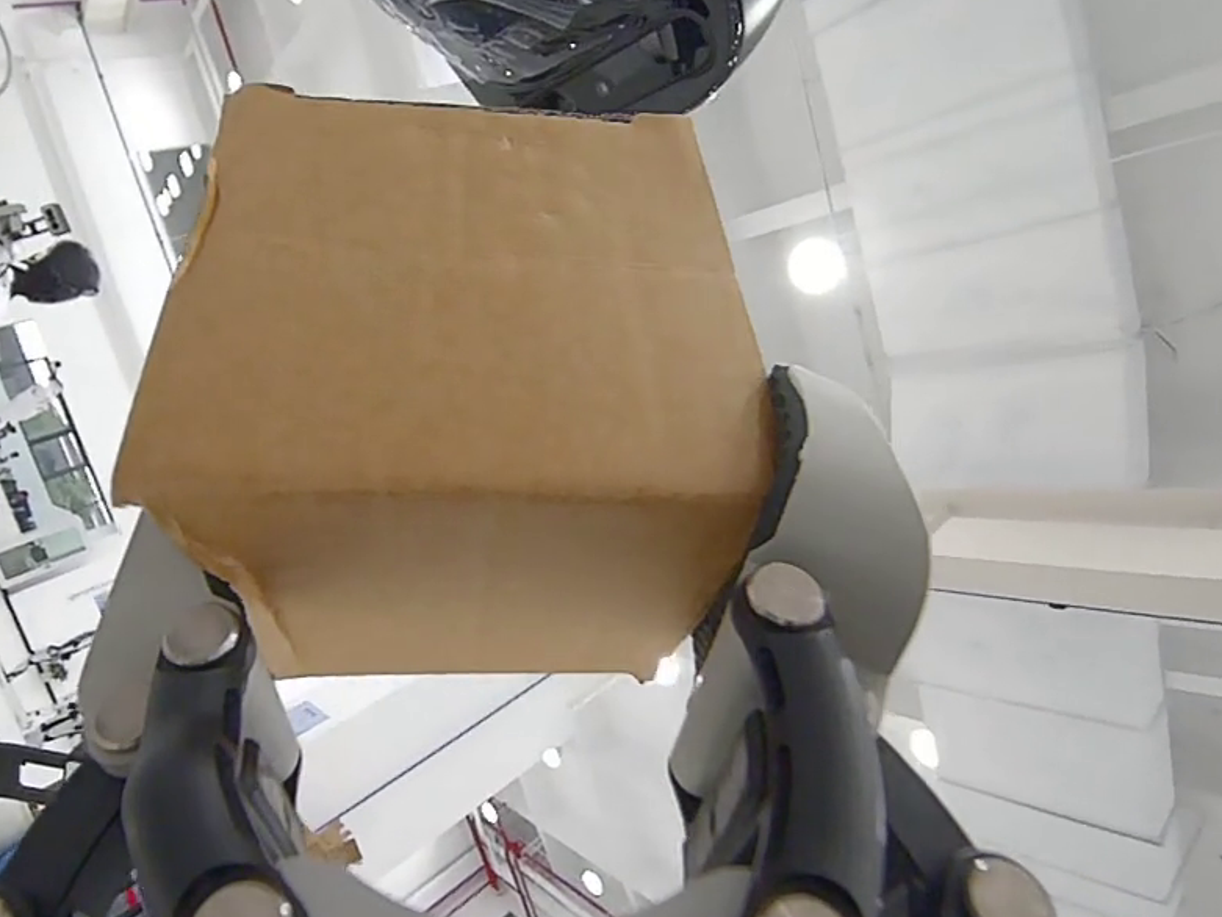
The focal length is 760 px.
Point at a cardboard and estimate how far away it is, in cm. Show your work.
Position in the image: (454, 412)
Opposite edges: (145, 371), (767, 418)
Apparent size = sqrt((767 - 145)**2 + (418 - 371)**2) = 624 px
Physical size ~ 7.8 cm
Distance from the camera = focal length * physical size / apparent size = 760 * 7.8 / 624 = 9.5 cm
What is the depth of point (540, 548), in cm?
9.7
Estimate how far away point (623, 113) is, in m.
0.31
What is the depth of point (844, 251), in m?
3.98
